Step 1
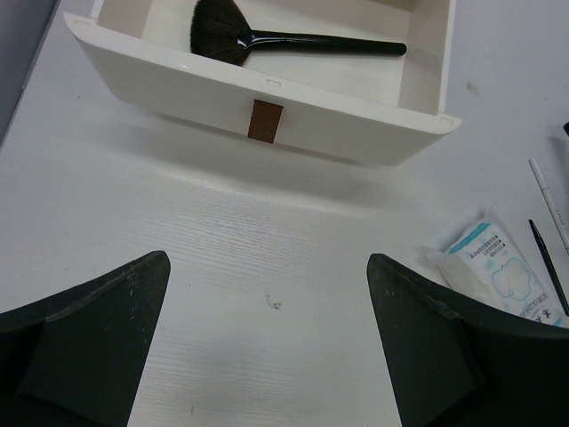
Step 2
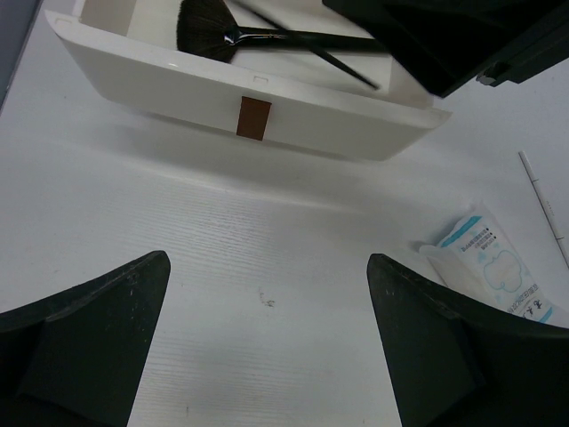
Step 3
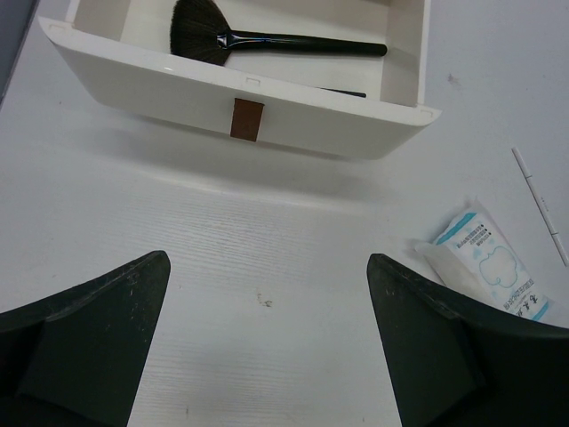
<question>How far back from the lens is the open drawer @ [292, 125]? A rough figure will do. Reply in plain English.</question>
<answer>The camera is 261 millimeters from the open drawer @ [292, 125].</answer>
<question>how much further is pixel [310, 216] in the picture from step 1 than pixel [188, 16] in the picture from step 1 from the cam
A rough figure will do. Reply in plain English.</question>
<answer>68 millimeters more distance.</answer>
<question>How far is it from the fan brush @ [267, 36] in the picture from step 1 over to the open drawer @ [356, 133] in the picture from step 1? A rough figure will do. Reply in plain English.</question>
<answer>It's about 117 millimeters.</answer>
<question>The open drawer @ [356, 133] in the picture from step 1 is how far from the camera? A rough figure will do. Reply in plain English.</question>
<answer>Around 255 millimeters.</answer>
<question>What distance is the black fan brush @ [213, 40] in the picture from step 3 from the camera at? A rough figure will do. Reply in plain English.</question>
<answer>Estimated at 283 millimeters.</answer>
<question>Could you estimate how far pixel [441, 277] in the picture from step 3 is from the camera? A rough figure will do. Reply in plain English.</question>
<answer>It's roughly 363 millimeters from the lens.</answer>
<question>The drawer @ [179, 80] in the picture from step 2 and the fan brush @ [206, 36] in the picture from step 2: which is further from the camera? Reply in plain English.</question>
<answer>The fan brush is farther.</answer>
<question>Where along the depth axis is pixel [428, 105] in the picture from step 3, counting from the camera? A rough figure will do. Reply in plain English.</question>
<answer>Estimated at 416 millimeters.</answer>
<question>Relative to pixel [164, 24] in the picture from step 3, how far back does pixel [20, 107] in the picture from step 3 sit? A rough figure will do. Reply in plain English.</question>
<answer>Pixel [20, 107] in the picture from step 3 is farther by 48 millimeters.</answer>
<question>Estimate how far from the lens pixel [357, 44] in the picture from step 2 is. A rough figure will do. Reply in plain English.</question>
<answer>Close to 301 millimeters.</answer>
